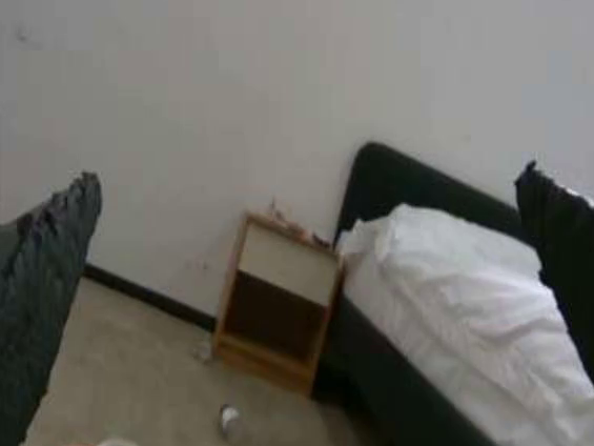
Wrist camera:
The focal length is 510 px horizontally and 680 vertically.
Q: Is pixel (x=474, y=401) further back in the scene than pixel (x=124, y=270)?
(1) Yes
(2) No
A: (2) No
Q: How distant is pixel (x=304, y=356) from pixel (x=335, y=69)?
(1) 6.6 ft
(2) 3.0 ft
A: (2) 3.0 ft
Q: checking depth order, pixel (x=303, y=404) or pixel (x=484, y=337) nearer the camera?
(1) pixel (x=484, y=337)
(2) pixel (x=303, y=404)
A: (1) pixel (x=484, y=337)
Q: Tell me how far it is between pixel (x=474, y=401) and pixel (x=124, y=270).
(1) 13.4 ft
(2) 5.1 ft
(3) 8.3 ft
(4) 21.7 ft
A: (2) 5.1 ft
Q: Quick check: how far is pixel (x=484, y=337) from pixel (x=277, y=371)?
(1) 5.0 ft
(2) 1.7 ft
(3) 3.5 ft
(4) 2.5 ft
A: (3) 3.5 ft
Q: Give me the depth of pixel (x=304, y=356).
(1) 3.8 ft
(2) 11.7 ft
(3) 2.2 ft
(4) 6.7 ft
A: (4) 6.7 ft
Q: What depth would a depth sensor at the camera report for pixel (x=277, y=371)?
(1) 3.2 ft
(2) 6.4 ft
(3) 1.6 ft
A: (2) 6.4 ft
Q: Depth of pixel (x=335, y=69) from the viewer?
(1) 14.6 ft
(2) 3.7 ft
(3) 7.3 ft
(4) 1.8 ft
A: (3) 7.3 ft
